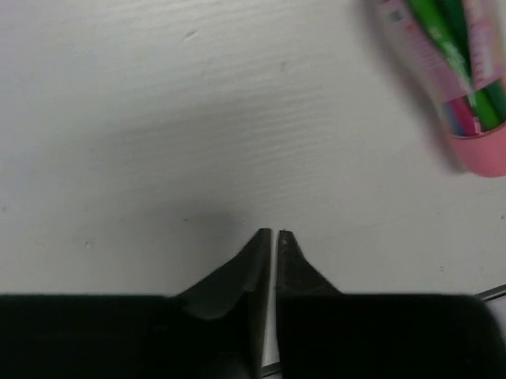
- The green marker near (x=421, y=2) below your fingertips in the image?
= no
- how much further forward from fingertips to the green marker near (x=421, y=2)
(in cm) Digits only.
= 8.1
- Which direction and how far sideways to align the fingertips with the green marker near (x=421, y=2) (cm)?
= 6.3 right
